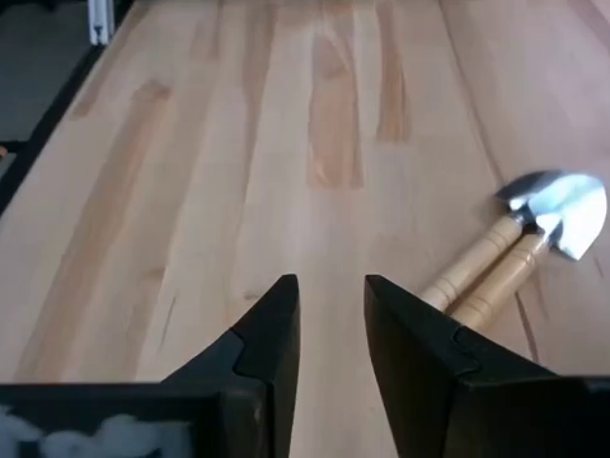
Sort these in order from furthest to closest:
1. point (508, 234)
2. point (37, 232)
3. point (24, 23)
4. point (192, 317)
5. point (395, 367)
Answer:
point (24, 23) > point (37, 232) > point (508, 234) > point (192, 317) > point (395, 367)

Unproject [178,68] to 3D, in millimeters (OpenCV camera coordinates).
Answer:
(-129, -164, 418)

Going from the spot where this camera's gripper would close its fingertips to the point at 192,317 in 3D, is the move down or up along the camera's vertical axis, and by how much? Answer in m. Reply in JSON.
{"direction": "down", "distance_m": 0.036}

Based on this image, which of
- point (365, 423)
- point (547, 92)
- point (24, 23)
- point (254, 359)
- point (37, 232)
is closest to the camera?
point (254, 359)

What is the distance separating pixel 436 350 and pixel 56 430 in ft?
0.181

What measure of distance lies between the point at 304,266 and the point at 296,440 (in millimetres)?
103

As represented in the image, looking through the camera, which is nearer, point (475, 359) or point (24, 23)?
point (475, 359)

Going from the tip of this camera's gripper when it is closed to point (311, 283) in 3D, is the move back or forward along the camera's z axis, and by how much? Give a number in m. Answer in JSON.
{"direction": "forward", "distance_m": 0.152}

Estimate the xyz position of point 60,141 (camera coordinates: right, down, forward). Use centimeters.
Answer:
(-21.4, -7.6, 35.7)

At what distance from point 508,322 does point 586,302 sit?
0.162 ft

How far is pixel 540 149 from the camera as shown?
321 millimetres

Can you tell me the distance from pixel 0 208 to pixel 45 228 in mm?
49

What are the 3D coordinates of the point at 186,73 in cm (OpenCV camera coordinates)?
(-12.0, -15.7, 41.2)

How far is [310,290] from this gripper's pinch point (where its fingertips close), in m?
0.151

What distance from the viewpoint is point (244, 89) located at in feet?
1.277

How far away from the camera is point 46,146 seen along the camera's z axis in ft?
1.163

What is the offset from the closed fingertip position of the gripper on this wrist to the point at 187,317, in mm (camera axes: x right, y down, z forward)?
(-81, 36, 143)

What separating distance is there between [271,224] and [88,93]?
9.95 inches

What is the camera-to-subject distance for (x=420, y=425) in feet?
0.252

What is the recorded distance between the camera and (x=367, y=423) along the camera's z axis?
0.693ft

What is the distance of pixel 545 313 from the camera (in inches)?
9.50

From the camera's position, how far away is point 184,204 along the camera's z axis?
1.006 feet

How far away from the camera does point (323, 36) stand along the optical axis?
440 mm

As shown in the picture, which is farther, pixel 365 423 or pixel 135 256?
pixel 135 256

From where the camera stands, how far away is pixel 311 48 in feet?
1.397

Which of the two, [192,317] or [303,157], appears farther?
[303,157]

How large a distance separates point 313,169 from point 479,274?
141 millimetres
